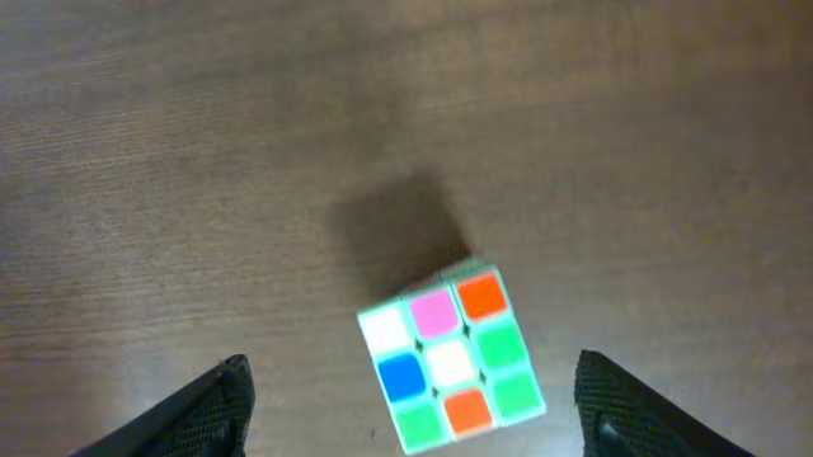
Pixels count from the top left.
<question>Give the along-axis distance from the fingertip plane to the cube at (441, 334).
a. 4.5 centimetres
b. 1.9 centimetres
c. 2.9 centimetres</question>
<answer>a</answer>
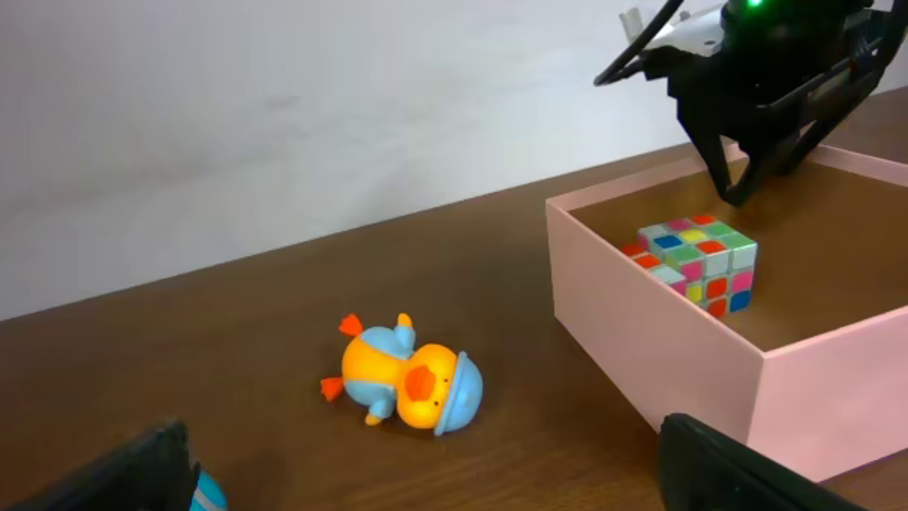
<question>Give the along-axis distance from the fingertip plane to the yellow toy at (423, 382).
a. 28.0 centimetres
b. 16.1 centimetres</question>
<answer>b</answer>
